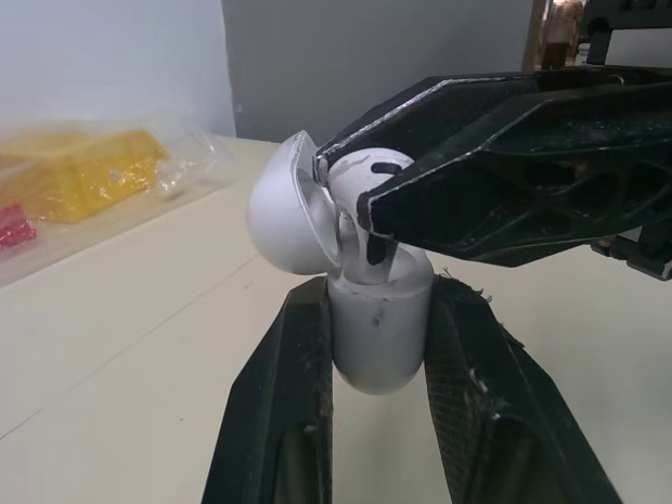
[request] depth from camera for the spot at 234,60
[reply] 31.8 in.
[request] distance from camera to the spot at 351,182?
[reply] 2.9 in.
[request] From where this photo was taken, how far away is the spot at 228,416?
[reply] 2.4 in.
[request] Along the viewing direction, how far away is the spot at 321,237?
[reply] 3.0 in.
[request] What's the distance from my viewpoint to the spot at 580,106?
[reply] 2.5 in.
